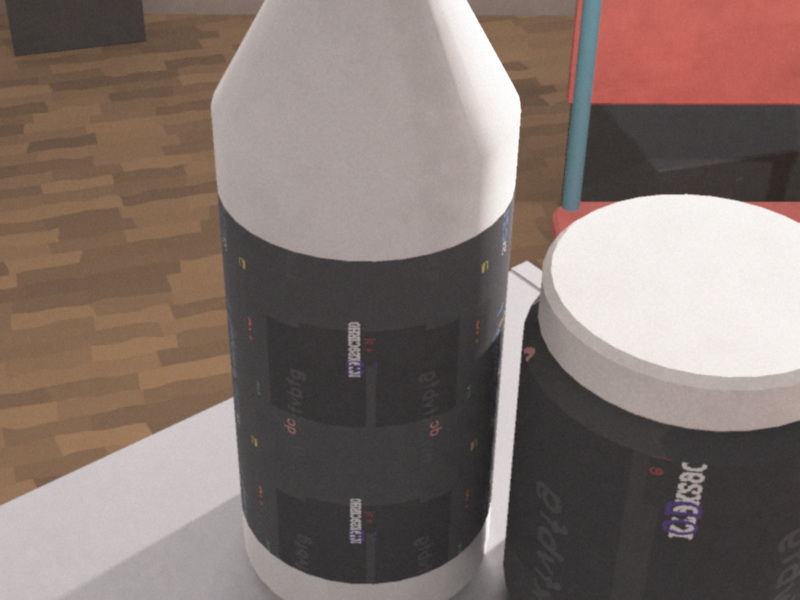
true distance point 431,167 to point 401,393: 2 in
distance camera to point 435,131: 11 in
depth of point 254,492: 14 in
point 401,393 camera range: 12 in
point 519,186 depth (from camera): 120 in
